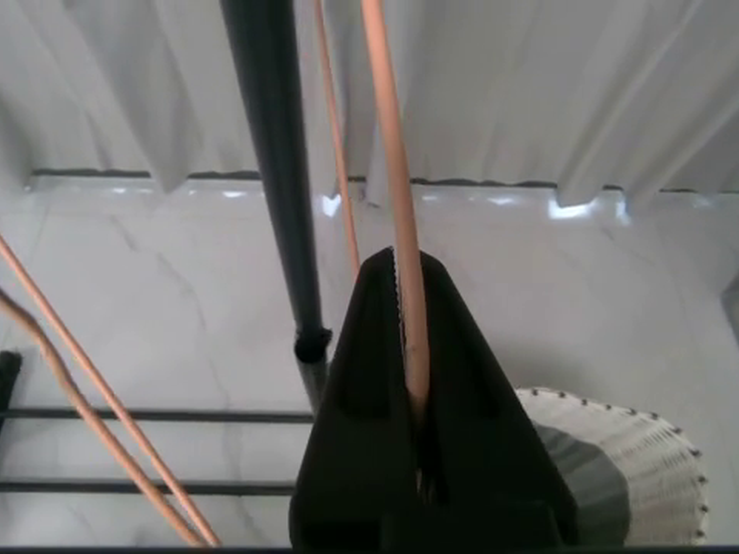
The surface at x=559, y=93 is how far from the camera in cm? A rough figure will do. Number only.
108
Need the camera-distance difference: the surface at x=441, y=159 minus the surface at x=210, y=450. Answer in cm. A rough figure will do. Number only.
23
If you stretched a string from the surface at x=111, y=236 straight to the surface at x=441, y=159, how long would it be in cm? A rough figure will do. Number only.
85
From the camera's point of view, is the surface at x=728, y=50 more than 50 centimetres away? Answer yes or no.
yes
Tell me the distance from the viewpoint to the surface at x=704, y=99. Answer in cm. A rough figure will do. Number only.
105
